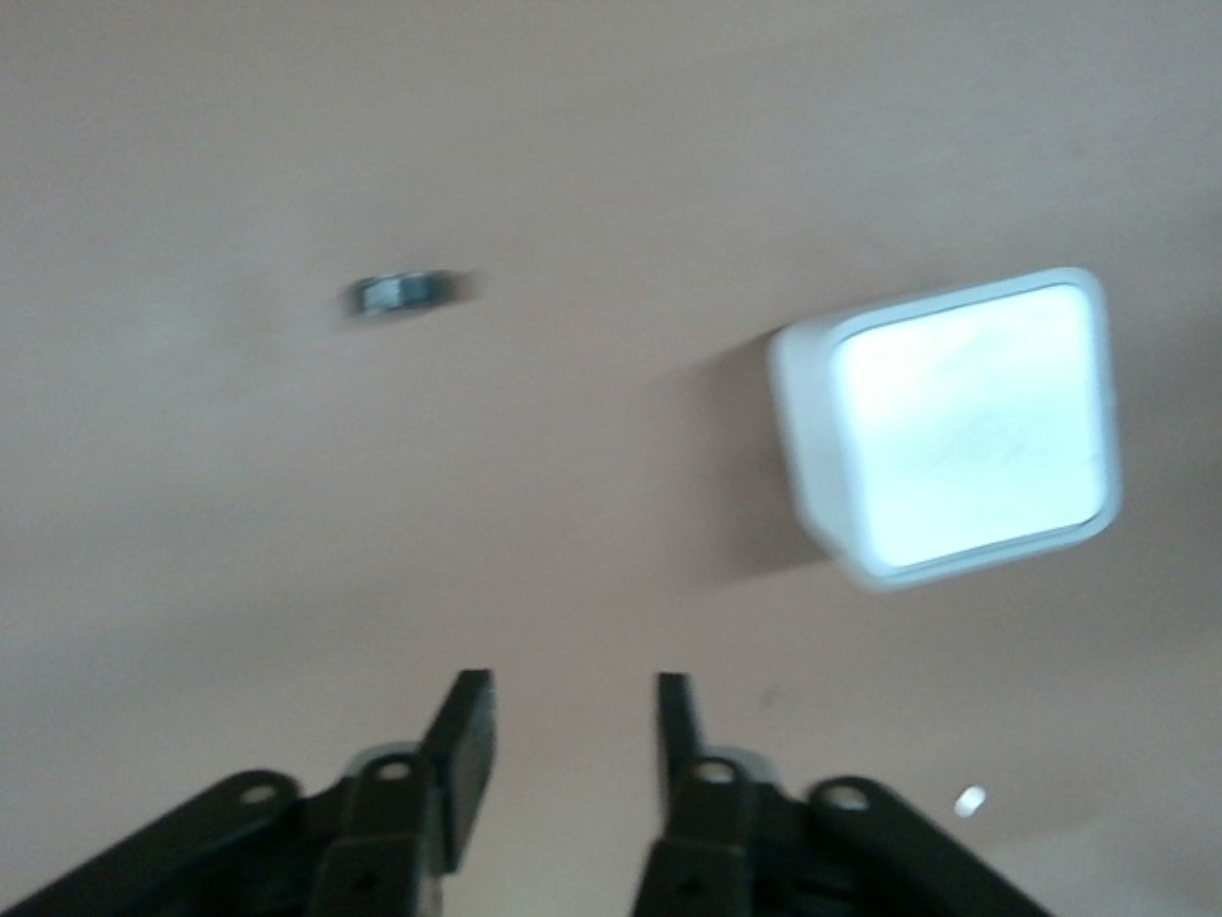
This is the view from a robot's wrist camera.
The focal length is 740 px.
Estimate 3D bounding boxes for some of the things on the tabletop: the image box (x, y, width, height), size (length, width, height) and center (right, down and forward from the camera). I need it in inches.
1. white square box: [769, 267, 352, 321], [9.3, 5.8, 4.9], [9.0, -1.4, 17.5] in

